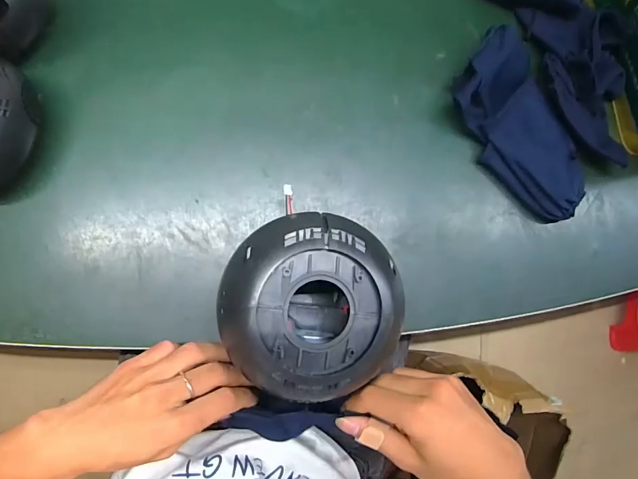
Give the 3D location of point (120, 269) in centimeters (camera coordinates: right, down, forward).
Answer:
(-16.6, 2.7, 32.5)

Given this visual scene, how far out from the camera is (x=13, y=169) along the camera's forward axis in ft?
1.000

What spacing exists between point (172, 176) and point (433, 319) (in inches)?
10.32

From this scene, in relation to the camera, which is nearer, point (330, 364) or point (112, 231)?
point (330, 364)

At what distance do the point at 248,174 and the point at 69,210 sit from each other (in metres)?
0.165

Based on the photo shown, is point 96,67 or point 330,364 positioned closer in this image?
point 330,364

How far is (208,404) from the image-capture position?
259 mm

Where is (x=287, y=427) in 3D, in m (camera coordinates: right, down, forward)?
(-0.018, 0.147, 0.307)

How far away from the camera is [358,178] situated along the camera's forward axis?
362 mm

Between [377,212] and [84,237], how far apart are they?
256mm

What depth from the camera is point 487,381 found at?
28.54 inches

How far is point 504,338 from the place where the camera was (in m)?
1.149

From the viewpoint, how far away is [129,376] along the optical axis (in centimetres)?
27.0

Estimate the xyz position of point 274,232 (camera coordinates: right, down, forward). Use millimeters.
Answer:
(-29, -4, 273)

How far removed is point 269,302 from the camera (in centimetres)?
25.6

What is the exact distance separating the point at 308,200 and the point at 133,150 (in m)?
0.161

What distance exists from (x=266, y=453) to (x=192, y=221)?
0.820ft

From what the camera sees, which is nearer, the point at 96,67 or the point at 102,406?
the point at 102,406

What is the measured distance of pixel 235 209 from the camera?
0.343 meters

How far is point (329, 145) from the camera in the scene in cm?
36.1

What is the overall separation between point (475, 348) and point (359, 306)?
1.039m
